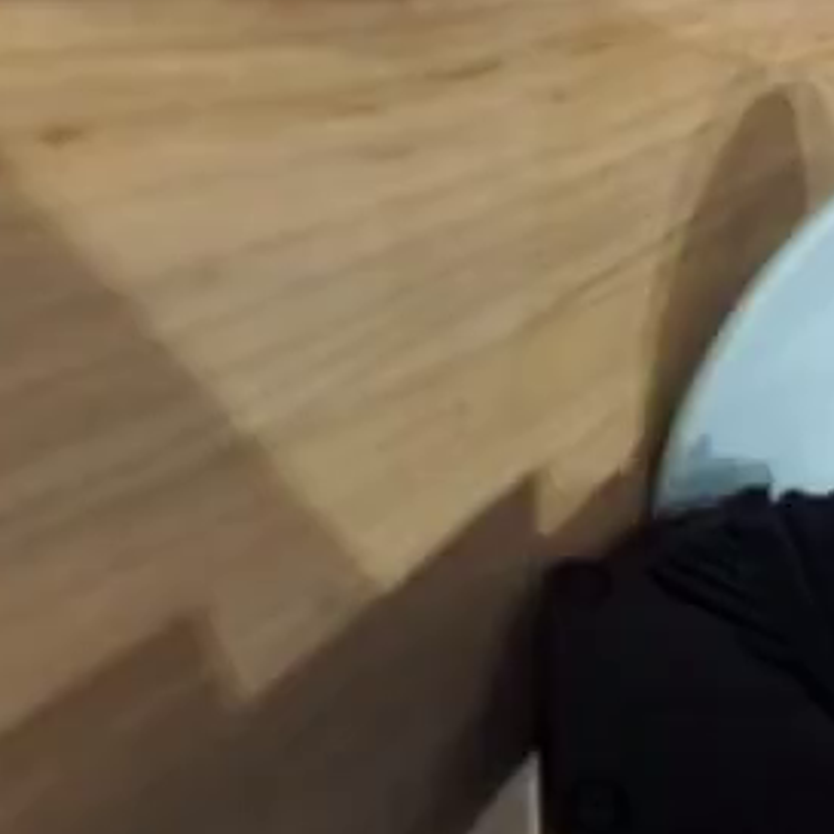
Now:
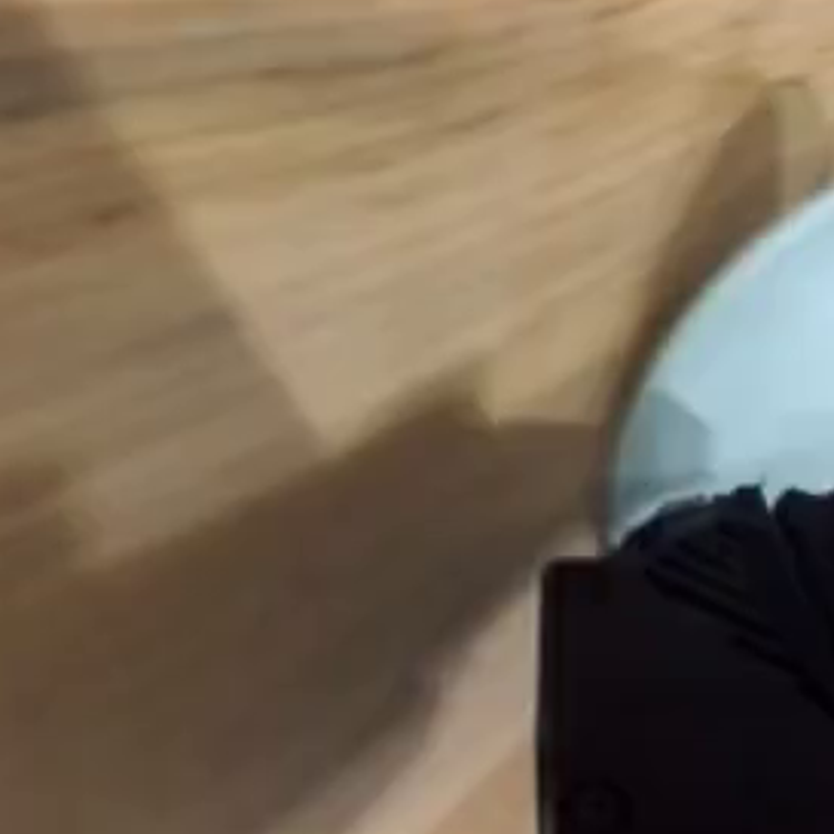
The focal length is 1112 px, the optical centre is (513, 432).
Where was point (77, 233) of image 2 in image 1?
[24, 154]
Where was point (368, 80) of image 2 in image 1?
[347, 10]
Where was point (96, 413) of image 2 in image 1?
[63, 378]
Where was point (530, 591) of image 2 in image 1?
hidden
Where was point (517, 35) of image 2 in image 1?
out of view
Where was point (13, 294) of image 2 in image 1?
out of view
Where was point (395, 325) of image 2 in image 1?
[401, 300]
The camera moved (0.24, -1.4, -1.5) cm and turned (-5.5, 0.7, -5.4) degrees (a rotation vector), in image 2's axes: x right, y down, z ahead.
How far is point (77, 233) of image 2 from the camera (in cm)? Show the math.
Same point in image 1: (24, 154)
Lens distortion: small
Corrected for the turn = (24, 154) rotated by (5.5, -0.7, 5.4) degrees = (27, -12)
Shift in y = -12 − 233 = -245 px
Pixels from centre = -12 − 432 = -444 px
Depth = (focal length × move down − pixels from centre × move ahead) / shift = (1112 × (-1.4) − (-444) × (-1.5)) / (-245) = (-1556.8 − 666) / (-245) = -2222.8 / (-245) = 9.1 cm
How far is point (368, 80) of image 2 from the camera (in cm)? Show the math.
Same point in image 1: (347, 10)
Lens distortion: small
Corrected for the turn = (347, 10) rotated by (5.5, -0.7, 5.4) degrees = (373, -133)
Shift in y = -133 − 80 = -213 px
Pixels from centre = -133 − 432 = -565 px
Depth = (focal length × move down − pixels from centre × move ahead) / shift = (1112 × (-1.4) − (-565) × (-1.5)) / (-213) = (-1556.8 − 847.5) / (-213) = -2404.3 / (-213) = 11.3 cm
